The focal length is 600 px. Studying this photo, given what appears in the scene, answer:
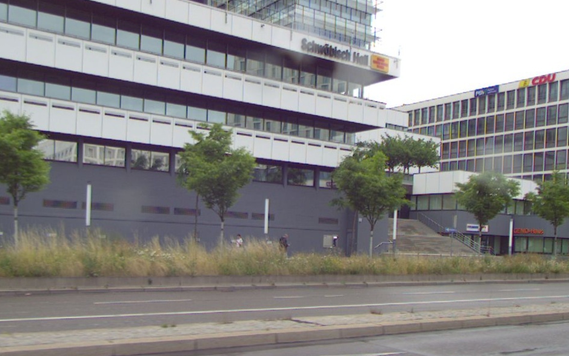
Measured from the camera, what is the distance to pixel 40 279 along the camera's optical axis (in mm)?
18150

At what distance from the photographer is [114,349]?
24.2 feet

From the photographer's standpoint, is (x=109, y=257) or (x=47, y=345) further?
(x=109, y=257)

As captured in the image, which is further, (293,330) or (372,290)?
(372,290)

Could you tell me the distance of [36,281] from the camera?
18.0 metres

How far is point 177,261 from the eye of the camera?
71.2 ft

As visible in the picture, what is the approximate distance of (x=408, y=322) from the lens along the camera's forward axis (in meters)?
10.9

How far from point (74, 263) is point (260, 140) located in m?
30.1

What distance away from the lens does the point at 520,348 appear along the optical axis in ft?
30.5

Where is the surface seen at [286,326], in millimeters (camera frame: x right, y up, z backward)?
(25, -2231, -9227)

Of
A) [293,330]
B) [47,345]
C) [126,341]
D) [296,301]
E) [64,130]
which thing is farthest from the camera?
[64,130]

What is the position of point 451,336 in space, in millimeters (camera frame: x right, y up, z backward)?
(2807, -2578, -10264)

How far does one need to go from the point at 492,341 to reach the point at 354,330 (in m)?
2.16

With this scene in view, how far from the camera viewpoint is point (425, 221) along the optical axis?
232 ft

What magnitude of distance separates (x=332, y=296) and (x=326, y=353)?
10.2m

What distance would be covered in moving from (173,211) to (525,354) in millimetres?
37720

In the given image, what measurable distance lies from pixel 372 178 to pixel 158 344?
2375 cm

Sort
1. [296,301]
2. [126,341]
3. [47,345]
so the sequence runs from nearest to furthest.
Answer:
1. [47,345]
2. [126,341]
3. [296,301]

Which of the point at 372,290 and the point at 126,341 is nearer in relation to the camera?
the point at 126,341

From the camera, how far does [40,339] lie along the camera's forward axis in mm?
6988

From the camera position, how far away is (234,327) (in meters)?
8.92

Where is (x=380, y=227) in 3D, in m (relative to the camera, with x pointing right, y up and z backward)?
(8.73, -4.45, -56.55)

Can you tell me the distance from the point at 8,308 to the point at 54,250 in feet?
25.7
